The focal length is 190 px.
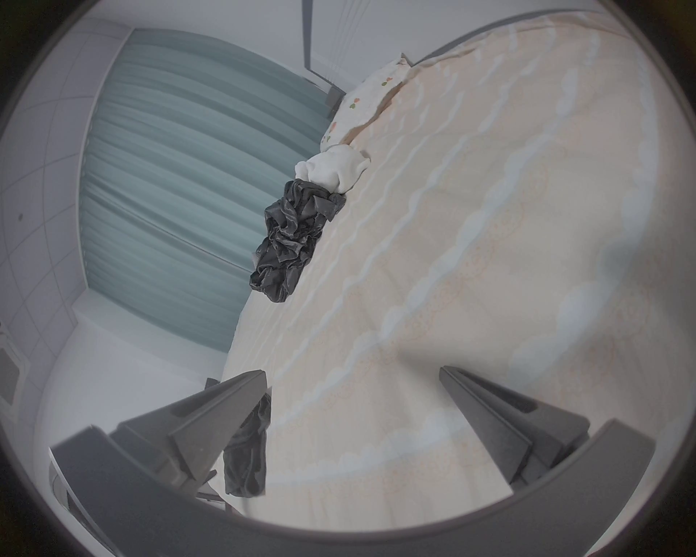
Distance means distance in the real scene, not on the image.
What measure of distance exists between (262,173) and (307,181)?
4.230ft

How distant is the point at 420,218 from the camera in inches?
6.13

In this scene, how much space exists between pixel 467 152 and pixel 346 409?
0.244 metres

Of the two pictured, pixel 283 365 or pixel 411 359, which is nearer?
pixel 411 359

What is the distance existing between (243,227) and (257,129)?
2.679 feet

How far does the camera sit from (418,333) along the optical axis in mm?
114

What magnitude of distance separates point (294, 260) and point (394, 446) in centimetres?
36.5

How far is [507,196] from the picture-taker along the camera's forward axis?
0.295ft

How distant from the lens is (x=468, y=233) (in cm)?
10.9

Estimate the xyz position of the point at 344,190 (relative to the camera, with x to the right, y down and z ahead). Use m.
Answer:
(-0.007, -0.181, 0.365)

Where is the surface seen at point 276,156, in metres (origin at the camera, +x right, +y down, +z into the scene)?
(-0.552, -0.949, 1.241)

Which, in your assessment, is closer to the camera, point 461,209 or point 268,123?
point 461,209

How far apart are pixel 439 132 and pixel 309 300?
0.300m

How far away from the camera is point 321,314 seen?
0.240 metres

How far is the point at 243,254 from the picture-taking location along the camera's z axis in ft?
5.377

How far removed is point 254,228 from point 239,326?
0.846 metres

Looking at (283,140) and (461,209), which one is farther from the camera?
(283,140)

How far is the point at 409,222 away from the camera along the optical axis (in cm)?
16.6

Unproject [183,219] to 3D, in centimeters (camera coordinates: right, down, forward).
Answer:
(-147.6, -53.8, 131.1)

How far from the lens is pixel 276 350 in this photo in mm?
338

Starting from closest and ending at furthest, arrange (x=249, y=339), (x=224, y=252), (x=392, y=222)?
(x=392, y=222), (x=249, y=339), (x=224, y=252)

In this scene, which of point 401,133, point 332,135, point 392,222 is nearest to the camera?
point 392,222

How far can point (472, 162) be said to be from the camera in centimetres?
12.2
